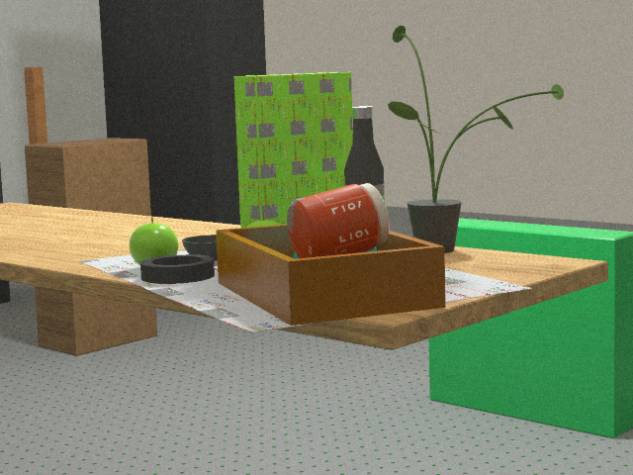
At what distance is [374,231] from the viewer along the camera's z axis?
1.461 metres

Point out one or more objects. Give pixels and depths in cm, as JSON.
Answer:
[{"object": "jar", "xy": [338, 222], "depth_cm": 144.1}]

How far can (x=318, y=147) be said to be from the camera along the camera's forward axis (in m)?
1.872

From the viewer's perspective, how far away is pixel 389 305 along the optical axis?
4.553 ft

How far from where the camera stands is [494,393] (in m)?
3.005

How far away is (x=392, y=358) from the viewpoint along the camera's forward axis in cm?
360.6

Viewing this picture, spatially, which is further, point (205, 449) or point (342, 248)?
point (205, 449)

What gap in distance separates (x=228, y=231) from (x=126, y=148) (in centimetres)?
232.2

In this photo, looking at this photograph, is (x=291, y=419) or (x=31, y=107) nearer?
(x=291, y=419)

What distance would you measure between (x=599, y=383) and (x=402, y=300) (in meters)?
1.536

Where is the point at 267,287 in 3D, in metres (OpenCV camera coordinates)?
(-0.060, 0.061, 1.415)

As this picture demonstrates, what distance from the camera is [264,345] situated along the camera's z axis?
150.65 inches

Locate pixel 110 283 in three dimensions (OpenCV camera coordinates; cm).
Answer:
(-29.7, 6.6, 168.0)

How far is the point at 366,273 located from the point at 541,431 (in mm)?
1624

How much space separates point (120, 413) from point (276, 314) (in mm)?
1845

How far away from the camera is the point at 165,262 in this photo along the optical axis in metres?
1.711

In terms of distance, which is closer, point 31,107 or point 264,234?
point 264,234

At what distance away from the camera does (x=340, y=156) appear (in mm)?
1904
